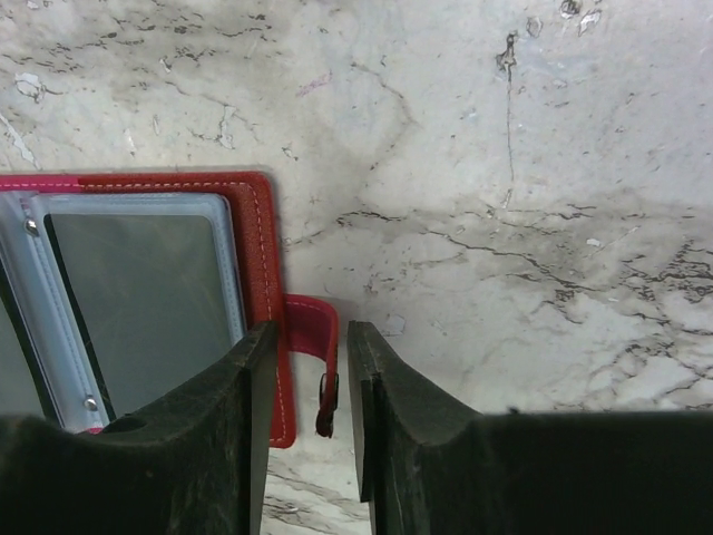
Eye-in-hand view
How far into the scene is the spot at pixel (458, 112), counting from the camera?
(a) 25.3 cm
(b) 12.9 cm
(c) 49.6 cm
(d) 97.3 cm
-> b
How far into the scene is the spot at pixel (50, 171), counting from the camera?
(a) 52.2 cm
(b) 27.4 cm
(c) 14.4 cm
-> c
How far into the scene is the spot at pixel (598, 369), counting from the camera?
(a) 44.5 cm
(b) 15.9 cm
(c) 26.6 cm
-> b
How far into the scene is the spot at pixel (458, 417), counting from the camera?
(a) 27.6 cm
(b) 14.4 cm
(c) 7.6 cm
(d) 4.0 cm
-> c
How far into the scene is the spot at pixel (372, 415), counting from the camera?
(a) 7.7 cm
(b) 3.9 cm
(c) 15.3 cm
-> a
